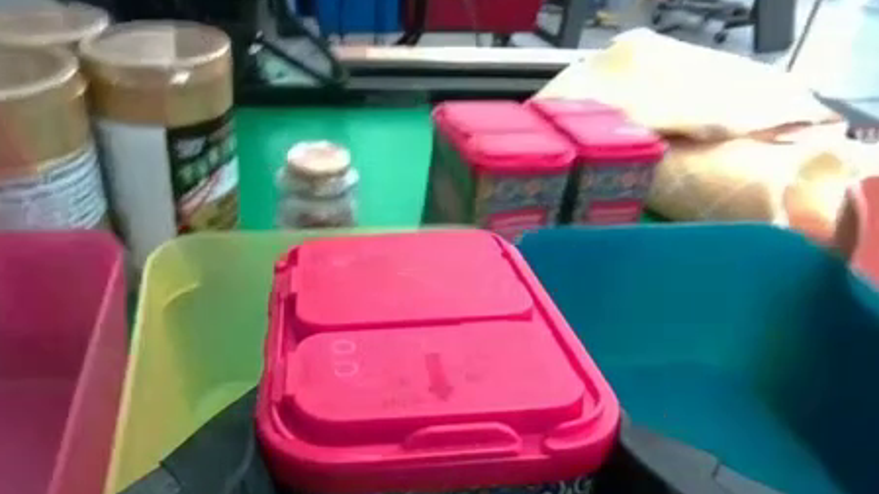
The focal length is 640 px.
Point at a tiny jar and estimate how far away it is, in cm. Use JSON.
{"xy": [314, 183], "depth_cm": 29.2}
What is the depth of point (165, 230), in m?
0.272
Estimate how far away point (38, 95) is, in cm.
20.9
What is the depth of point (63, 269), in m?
0.226
